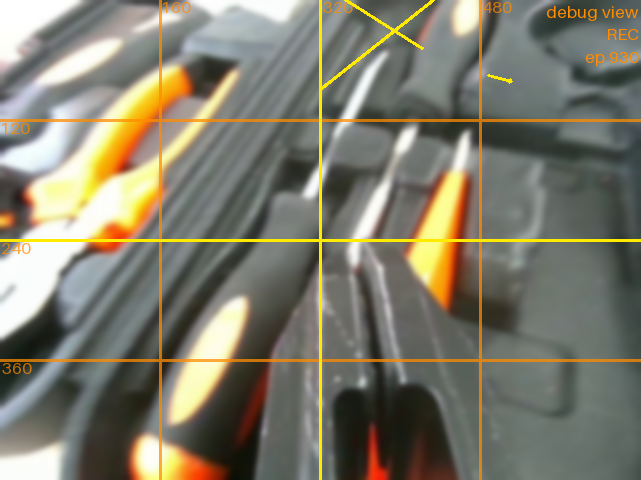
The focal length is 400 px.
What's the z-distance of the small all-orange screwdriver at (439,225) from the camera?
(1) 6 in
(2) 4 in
2
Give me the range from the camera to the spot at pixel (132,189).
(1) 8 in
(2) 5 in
2
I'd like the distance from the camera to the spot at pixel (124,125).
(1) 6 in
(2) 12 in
1
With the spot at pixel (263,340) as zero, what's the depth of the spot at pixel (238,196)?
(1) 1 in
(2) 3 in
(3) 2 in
1
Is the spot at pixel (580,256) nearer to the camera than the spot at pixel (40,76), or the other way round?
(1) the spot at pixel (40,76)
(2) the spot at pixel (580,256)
2
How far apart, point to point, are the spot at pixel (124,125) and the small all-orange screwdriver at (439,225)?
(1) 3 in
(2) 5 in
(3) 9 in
2
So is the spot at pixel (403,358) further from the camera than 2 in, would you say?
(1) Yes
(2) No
1
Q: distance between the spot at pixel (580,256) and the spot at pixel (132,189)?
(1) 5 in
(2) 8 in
1
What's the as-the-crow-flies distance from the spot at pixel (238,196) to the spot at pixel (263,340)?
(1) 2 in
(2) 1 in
1
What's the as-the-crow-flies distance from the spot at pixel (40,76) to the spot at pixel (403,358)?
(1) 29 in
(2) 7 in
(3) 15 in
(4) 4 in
2
